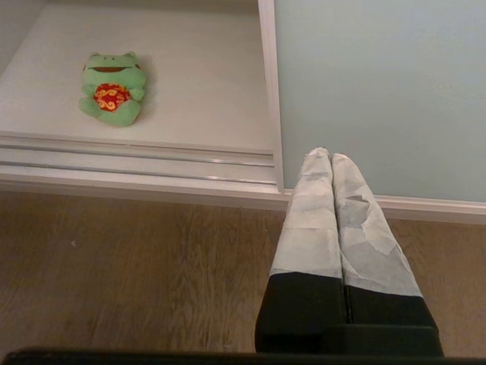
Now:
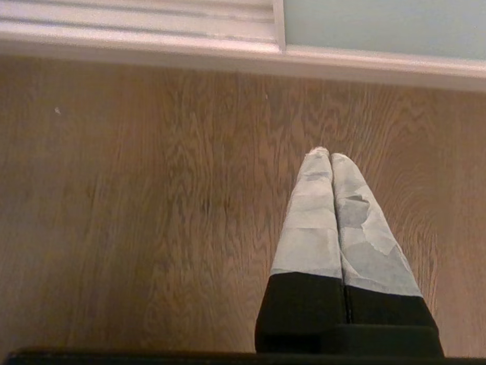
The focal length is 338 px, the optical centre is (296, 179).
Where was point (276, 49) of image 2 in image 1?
[276, 190]
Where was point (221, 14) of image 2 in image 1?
[228, 161]
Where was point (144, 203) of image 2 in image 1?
[143, 336]
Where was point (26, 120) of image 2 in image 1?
[42, 251]
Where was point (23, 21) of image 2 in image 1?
[59, 167]
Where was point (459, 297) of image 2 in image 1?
out of view
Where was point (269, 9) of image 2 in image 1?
[270, 157]
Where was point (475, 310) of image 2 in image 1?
out of view
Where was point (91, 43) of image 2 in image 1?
[114, 185]
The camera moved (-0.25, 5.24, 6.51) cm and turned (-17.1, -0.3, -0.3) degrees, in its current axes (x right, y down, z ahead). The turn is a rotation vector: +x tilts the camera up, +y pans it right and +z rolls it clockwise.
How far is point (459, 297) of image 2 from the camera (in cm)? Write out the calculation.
Match in image 1: out of view, so can't triangulate
Depth ≈ 60.8 cm
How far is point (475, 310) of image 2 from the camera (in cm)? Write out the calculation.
Match in image 1: out of view, so can't triangulate
Depth ≈ 60.5 cm
